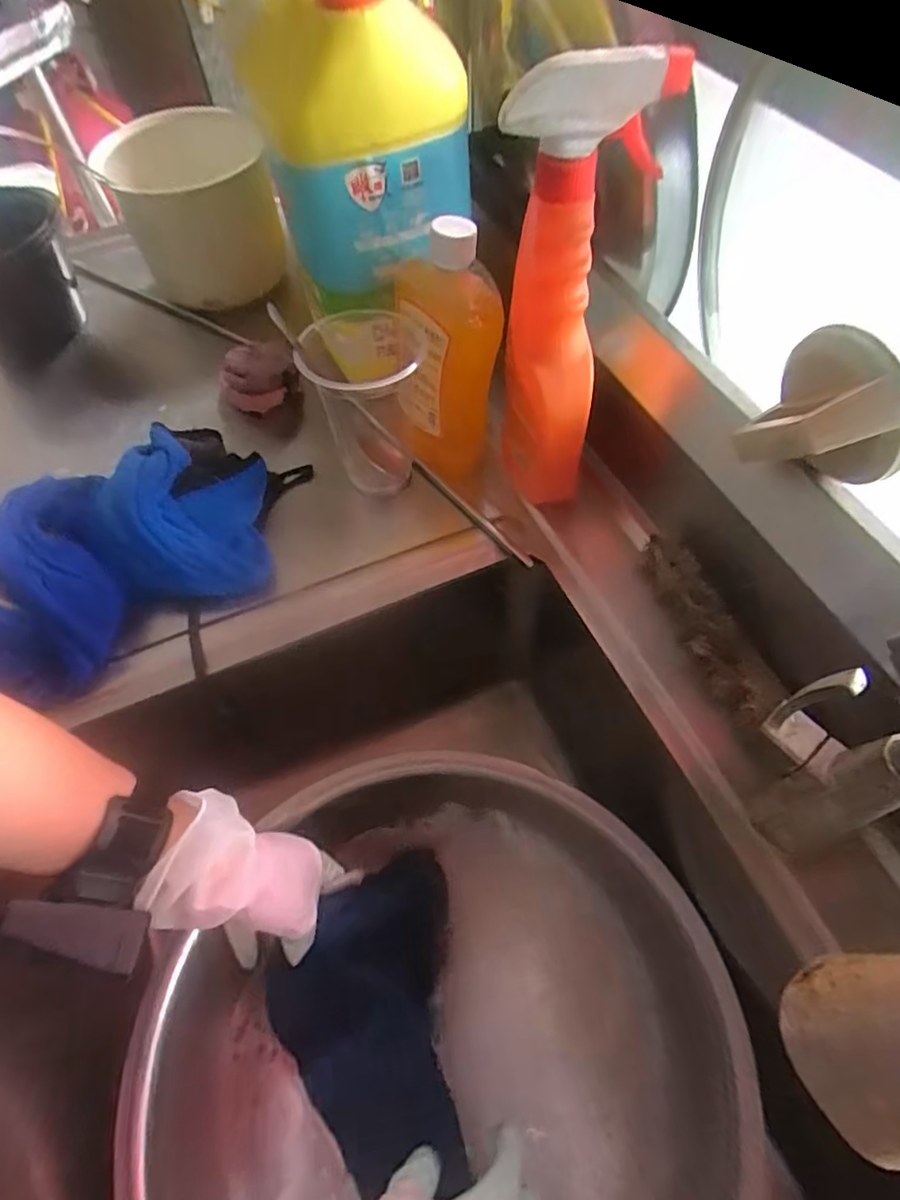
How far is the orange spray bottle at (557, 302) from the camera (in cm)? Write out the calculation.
Edges: (655, 45), (526, 501)
True span ≈ 30.0 cm
Apparent span = sqrt((655 - 526)^2 + (501 - 45)^2) = 474 px
Focal length ≈ 600 px
Distance from the camera = focal length * true span / apparent span = 600 * 30.0 / 474 = 38.0 cm
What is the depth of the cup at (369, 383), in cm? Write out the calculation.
Edges: (317, 319), (400, 492)
True span ≈ 14.3 cm
Apparent span = sqrt((400 - 317)^2 + (492 - 319)^2) = 192 px
Distance from the camera = focal length * true span / apparent span = 600 * 14.3 / 192 = 44.7 cm
